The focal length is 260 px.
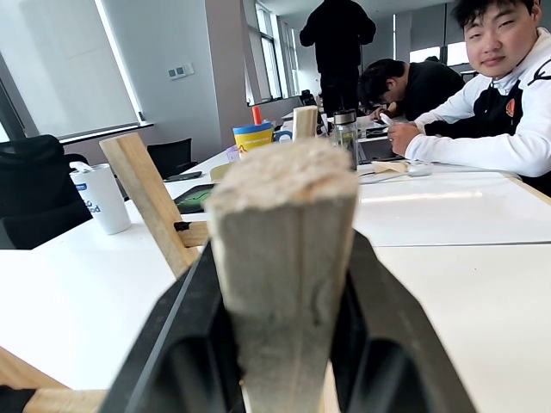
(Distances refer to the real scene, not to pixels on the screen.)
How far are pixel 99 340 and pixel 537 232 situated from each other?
24.55 inches

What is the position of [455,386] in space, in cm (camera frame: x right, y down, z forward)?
(3.2, 3.0, 4.7)

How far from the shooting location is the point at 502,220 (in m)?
0.424

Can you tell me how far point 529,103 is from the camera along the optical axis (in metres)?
0.612

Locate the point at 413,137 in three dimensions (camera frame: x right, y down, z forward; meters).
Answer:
(0.399, -0.244, 0.791)

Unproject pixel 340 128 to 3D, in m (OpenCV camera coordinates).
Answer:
(0.169, -0.255, 0.744)

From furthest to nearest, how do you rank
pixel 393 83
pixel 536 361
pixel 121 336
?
pixel 393 83, pixel 121 336, pixel 536 361

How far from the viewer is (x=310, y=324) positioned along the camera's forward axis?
62 mm

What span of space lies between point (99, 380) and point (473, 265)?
0.464 meters

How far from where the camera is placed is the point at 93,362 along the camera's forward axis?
0.305 metres

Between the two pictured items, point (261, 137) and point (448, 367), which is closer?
point (448, 367)

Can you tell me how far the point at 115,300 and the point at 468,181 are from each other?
2.392ft

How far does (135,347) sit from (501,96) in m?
1.083

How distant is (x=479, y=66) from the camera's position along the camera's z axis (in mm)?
723

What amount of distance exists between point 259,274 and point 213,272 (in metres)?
0.014

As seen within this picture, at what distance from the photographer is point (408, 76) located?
1315 millimetres

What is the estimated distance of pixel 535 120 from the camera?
572 mm

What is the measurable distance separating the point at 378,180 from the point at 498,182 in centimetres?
24.8

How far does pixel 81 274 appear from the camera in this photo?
51.3 centimetres

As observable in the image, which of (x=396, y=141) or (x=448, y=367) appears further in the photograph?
(x=396, y=141)

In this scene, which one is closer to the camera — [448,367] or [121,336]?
[448,367]

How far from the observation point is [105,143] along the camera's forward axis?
12.9cm

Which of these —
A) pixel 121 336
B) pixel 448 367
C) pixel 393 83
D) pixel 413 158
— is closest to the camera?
pixel 448 367
